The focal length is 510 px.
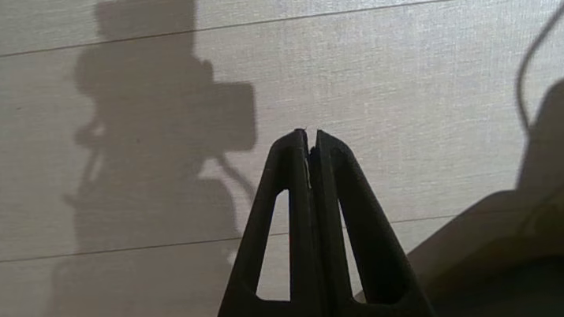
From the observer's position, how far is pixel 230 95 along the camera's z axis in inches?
17.19

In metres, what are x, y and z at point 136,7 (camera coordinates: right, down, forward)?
(-0.116, -0.121, 0.408)

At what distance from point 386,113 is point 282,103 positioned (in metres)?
0.090

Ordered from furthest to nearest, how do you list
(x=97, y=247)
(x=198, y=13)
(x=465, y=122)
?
(x=97, y=247) → (x=465, y=122) → (x=198, y=13)

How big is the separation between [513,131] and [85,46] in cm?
37.3

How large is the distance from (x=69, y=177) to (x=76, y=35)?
0.431 ft

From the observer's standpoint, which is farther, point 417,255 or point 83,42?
point 417,255

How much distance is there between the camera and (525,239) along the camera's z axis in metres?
0.497

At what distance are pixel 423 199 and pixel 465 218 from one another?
4.6 cm

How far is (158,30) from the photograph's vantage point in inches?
16.34

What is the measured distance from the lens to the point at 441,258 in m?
0.503

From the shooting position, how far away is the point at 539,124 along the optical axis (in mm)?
454

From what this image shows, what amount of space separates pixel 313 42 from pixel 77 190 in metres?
0.253

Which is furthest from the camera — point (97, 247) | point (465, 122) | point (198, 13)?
point (97, 247)

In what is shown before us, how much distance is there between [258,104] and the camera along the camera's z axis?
17.37 inches

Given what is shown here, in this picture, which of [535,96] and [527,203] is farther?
[527,203]

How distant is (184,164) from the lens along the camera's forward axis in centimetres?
46.0

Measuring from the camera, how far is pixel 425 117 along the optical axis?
1.475 ft

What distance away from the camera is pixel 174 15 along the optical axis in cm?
41.1

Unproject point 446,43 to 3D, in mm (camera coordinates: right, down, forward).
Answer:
(135, -94, 426)

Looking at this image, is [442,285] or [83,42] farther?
[442,285]

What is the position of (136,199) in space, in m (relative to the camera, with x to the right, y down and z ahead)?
(-0.136, 0.038, 0.472)

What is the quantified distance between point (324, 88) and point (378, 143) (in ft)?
0.229
